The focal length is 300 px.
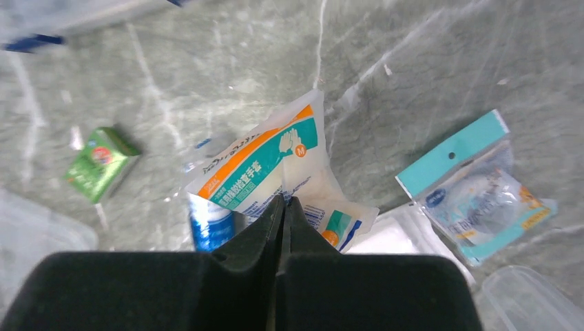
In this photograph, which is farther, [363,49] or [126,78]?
[126,78]

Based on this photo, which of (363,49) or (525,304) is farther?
(525,304)

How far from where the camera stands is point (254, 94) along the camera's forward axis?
0.225 metres

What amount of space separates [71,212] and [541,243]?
0.402m

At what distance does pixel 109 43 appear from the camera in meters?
0.229

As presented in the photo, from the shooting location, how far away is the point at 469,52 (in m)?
0.199

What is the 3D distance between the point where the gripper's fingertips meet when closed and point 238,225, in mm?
106

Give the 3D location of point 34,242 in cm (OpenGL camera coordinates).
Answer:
(-25.9, -7.7, -29.1)

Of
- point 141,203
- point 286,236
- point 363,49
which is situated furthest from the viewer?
point 141,203

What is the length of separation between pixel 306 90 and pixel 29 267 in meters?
0.331

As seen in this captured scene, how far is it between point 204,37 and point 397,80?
0.143 metres

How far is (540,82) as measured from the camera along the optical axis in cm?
19.9

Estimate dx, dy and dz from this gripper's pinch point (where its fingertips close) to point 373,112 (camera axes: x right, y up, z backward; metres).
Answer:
(0.061, 0.056, -0.069)

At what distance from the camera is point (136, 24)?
222mm

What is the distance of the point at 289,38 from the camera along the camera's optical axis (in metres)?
0.212

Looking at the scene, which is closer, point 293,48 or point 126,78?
point 293,48

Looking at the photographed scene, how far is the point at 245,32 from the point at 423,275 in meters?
0.217

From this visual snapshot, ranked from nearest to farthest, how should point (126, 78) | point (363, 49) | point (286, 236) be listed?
point (286, 236), point (363, 49), point (126, 78)

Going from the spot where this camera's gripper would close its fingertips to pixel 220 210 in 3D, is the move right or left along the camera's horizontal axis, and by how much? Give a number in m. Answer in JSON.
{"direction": "left", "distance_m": 0.051}

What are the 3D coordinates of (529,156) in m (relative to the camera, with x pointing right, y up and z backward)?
(0.166, 0.006, -0.212)

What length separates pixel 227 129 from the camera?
23.5cm

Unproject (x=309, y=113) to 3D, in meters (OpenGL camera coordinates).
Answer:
(0.006, 0.024, -0.139)

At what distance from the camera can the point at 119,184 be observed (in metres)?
0.262

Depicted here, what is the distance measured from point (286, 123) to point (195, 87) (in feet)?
0.411

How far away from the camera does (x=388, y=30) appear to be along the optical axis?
202 millimetres

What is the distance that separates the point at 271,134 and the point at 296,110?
1.6cm

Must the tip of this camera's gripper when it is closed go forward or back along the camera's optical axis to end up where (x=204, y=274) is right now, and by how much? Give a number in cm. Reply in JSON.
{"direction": "back", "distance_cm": 11.6}
